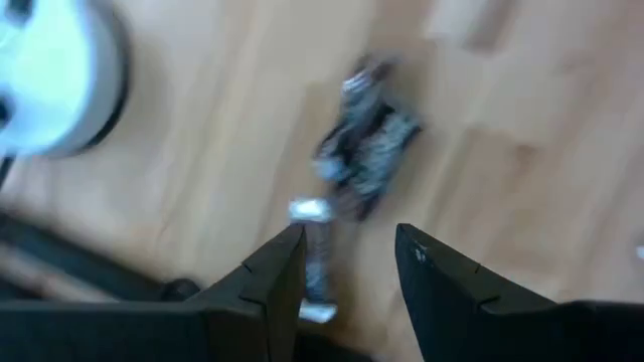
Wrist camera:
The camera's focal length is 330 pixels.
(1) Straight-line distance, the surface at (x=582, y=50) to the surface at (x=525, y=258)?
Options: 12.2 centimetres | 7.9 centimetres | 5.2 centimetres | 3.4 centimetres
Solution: 12.2 centimetres
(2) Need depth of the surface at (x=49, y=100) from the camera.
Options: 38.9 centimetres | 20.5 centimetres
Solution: 20.5 centimetres
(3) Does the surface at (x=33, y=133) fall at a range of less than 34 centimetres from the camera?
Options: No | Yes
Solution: Yes
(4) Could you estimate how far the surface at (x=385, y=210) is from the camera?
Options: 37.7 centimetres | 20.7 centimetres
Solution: 20.7 centimetres
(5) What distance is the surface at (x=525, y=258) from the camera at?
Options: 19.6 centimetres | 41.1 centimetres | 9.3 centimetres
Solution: 19.6 centimetres
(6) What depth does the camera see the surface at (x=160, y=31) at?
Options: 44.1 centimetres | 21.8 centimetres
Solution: 21.8 centimetres
